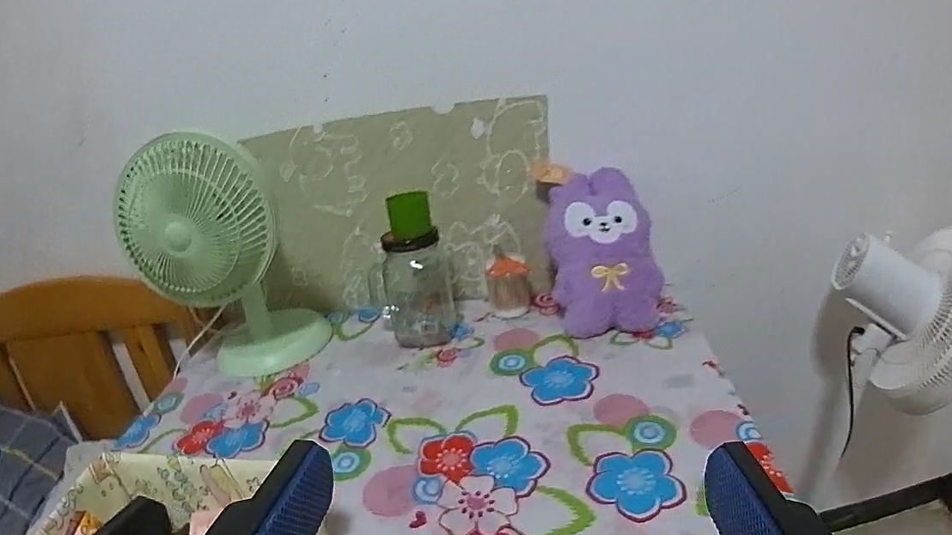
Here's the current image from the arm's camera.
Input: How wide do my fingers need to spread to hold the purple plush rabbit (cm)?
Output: 12.0 cm
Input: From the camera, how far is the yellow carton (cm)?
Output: 32.3 cm
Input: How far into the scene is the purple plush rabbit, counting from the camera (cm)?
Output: 61.9 cm
